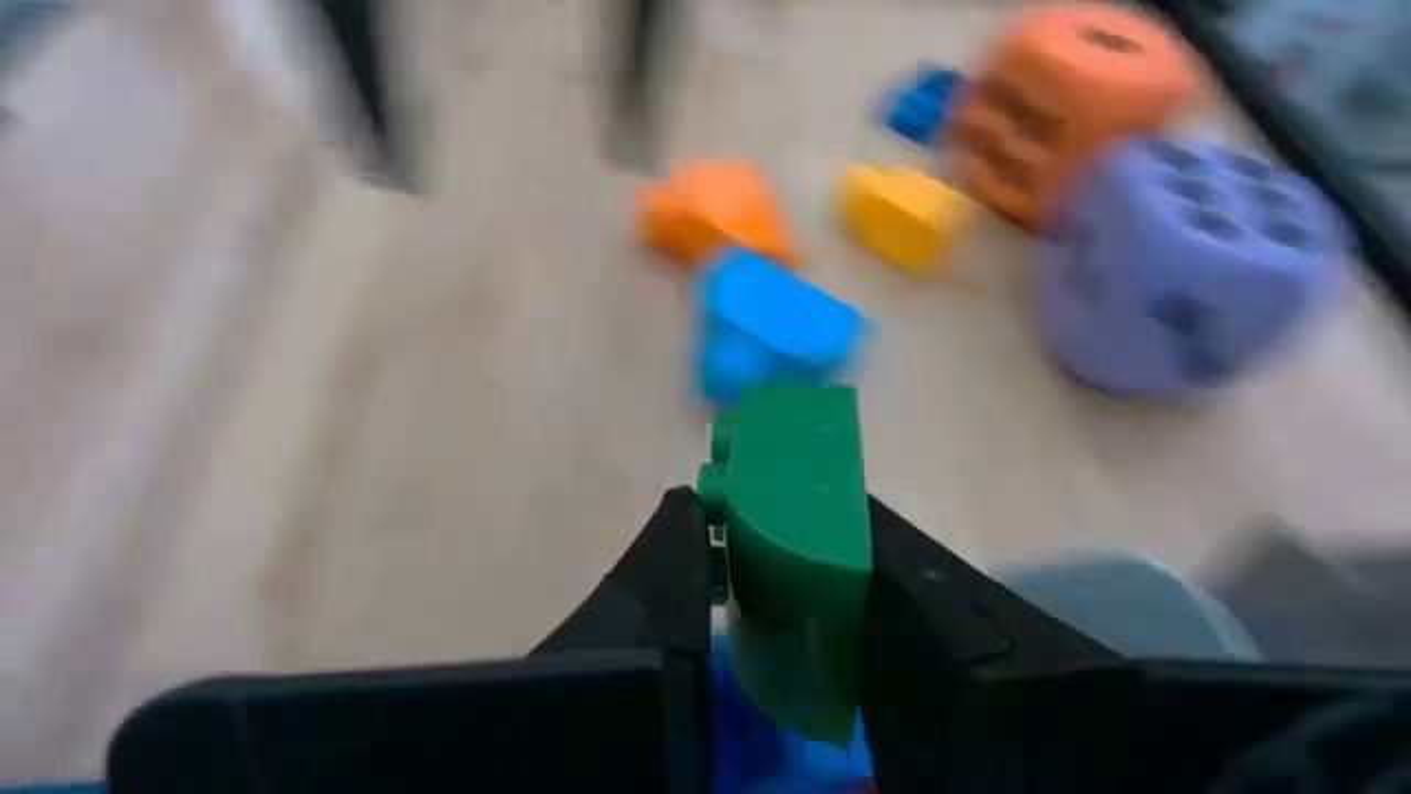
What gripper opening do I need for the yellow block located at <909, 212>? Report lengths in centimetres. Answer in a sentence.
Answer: The real width of the yellow block located at <909, 212> is roughly 5.6 centimetres.
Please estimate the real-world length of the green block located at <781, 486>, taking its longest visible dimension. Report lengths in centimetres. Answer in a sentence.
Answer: Physically, the green block located at <781, 486> is about 5.2 centimetres in length.
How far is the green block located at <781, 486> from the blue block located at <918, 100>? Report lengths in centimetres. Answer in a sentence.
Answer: Going straight from the green block located at <781, 486> to the blue block located at <918, 100> covers 35.9 centimetres.
